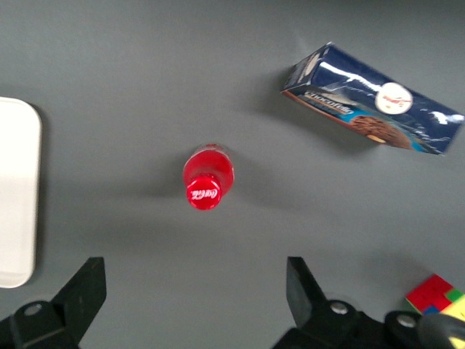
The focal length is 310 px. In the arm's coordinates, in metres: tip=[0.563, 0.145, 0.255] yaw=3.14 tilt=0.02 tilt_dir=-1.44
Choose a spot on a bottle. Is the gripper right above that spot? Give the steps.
Bottle: pixel (209, 176)
Where the gripper would land: (201, 212)
Offset right in the picture ≈ 0.007 m
Offset up in the picture ≈ 0.027 m
Picture right, in the arm's axes = (cos(yaw), sin(yaw)) = (cos(3.14), sin(3.14)) = (-1.000, 0.002)
Picture up, in the arm's axes = (-sin(yaw), cos(yaw)) = (-0.002, -1.000)
Move = offset right × picture right + offset up × picture up = 0.007 × (-1.000, 0.002) + 0.027 × (-0.002, -1.000) = (-0.007, -0.027) m
Target = tip + move = (0.563, 0.145) + (-0.007, -0.027) = (0.556, 0.118) m
Distance to move = √((-0.007)² + (-0.027)²) = 0.028 m
Lined up (within 0.02 m)? 0.028 ≥ 0.02, so no
